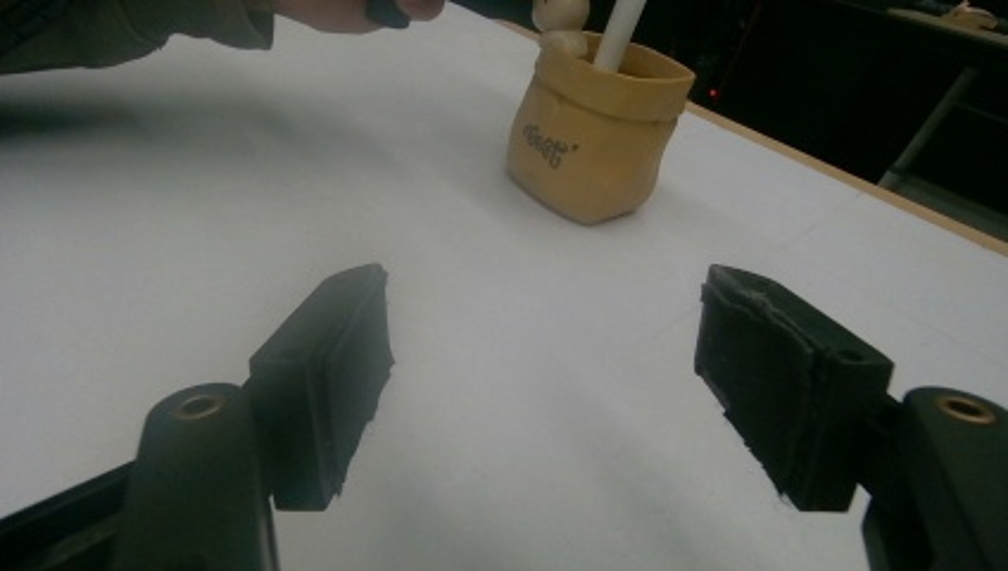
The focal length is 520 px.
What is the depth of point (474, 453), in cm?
15.5
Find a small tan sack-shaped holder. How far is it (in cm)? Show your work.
Position in the image: (597, 117)
Opposite edges: (561, 213), (613, 75)
Apparent size = sqrt((613 - 561)^2 + (213 - 75)^2) = 147 px
Actual size ≈ 7.1 cm
Depth = focal length * actual size / apparent size = 520 * 7.1 / 147 = 25.1 cm
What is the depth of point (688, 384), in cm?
19.4
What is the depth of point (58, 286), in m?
0.176
